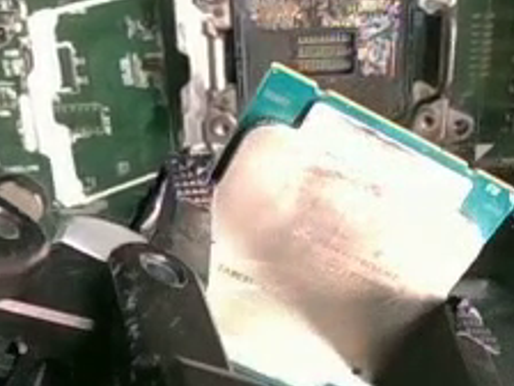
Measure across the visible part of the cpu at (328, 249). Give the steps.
Physical span ~ 4.1 cm
Edge pixels: (211, 189), (435, 305)
Span in the image = sqrt((435 - 211)**2 + (305 - 189)**2) = 252 px
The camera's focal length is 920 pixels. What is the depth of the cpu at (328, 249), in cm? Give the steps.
Depth = focal length * physical span / span in the image = 920 * 4.1 / 252 = 15.0 cm
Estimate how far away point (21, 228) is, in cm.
10.6
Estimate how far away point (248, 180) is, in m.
0.14
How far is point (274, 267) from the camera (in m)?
0.14
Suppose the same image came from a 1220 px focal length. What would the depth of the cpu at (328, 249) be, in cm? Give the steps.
Depth = focal length * physical span / span in the image = 1220 * 4.1 / 252 = 19.8 cm
